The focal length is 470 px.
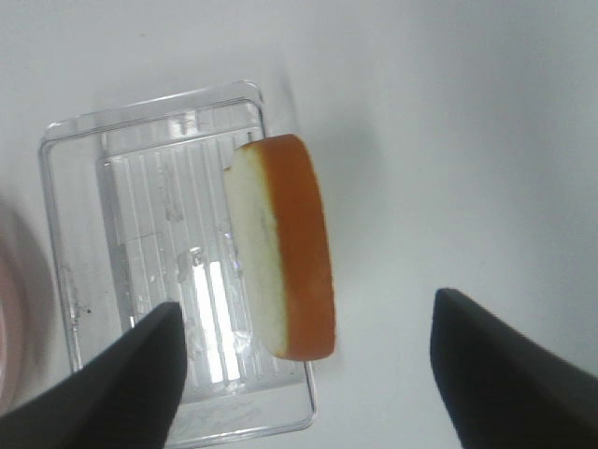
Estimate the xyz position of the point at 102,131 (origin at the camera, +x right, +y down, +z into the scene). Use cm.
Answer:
(-11.7, -4.5, 27.8)

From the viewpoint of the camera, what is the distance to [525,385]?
77 mm

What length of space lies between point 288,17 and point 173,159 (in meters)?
0.121

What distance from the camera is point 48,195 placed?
1.059ft

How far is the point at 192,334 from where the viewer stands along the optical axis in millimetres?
312

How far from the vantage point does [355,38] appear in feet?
1.001

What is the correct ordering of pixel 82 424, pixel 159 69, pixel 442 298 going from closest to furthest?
pixel 82 424 → pixel 442 298 → pixel 159 69

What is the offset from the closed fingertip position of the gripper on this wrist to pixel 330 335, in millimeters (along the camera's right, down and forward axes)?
(12, 20, 65)

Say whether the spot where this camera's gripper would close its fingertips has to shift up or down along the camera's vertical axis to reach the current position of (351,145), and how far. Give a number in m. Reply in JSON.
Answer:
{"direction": "up", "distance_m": 0.071}

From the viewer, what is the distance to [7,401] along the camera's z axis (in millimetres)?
296

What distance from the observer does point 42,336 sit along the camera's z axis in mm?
322

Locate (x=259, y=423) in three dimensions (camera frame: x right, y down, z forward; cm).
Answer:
(-2.6, 14.1, 30.6)

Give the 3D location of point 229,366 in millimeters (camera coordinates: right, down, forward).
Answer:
(-46, 105, 309)

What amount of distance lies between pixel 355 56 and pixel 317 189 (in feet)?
0.508

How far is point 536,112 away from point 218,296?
234 millimetres

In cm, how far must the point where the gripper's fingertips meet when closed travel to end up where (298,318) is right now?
6.2

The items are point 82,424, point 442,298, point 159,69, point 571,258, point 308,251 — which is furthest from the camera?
point 159,69

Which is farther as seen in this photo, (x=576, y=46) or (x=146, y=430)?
(x=576, y=46)

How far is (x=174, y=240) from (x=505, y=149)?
8.72 inches

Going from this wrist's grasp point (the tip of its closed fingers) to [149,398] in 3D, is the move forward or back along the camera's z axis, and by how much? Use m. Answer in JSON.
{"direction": "back", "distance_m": 0.026}

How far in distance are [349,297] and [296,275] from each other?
135 mm

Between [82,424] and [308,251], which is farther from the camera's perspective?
[308,251]

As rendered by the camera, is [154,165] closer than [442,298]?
No

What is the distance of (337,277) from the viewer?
0.993 ft

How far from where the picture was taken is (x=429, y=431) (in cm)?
29.5

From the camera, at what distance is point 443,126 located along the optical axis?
0.298 m

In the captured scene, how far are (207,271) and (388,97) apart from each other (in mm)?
164
